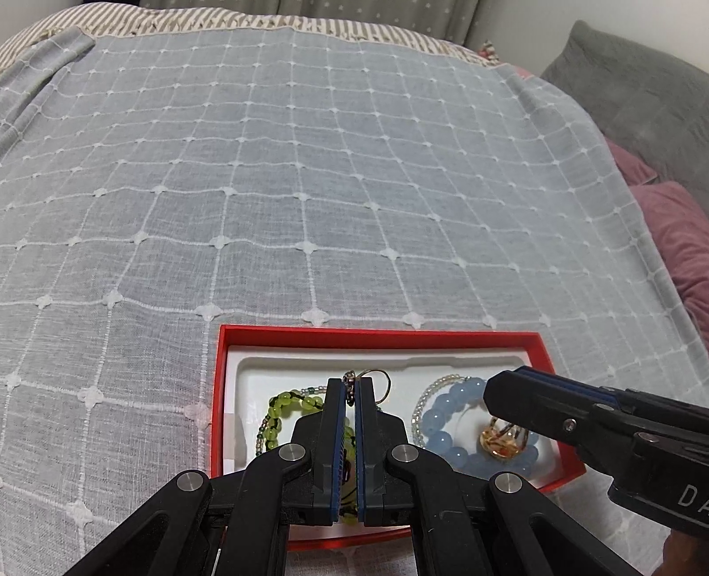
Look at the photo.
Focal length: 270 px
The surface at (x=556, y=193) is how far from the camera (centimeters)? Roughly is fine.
48 centimeters

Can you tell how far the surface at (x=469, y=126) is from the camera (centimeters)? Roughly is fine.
53 centimeters

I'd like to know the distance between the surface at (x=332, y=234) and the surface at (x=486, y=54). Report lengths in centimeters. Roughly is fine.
79 centimeters

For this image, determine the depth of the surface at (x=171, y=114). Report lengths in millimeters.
390 millimeters

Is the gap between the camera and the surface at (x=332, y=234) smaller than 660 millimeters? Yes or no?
Yes

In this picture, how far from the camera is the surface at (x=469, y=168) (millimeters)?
466 millimeters

